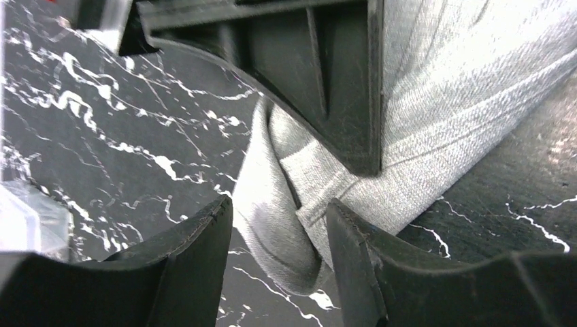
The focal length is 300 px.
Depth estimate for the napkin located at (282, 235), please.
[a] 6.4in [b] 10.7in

a

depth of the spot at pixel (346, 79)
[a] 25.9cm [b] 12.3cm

b

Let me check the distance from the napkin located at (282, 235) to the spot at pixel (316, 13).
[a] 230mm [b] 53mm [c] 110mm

c

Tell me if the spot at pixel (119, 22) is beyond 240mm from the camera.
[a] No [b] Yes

a

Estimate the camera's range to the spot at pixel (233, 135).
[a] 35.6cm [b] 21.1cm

b

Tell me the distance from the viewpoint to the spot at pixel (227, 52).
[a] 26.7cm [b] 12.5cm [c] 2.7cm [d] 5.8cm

b

